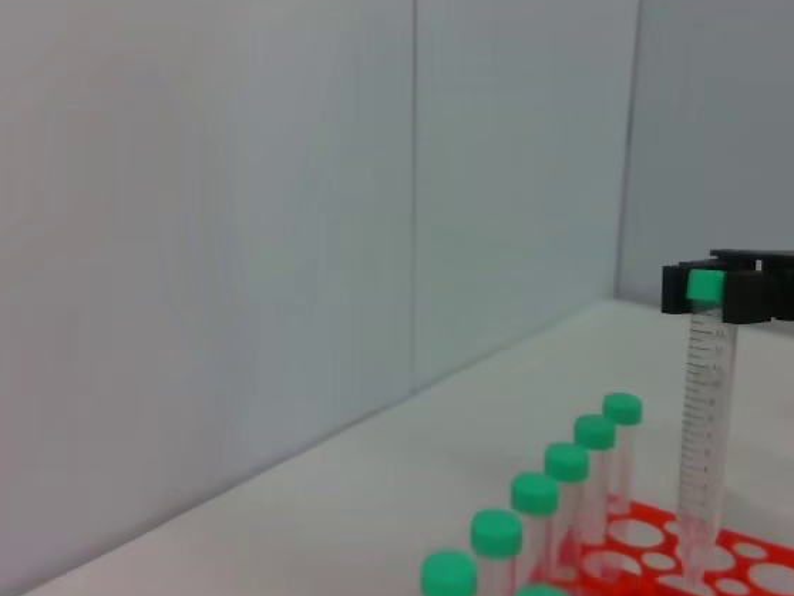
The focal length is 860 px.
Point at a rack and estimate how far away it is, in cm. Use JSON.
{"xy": [773, 581], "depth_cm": 43.4}
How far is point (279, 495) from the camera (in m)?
0.593
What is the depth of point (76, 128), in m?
0.469
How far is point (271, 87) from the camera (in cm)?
56.7
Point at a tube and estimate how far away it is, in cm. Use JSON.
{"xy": [707, 438], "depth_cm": 42.0}
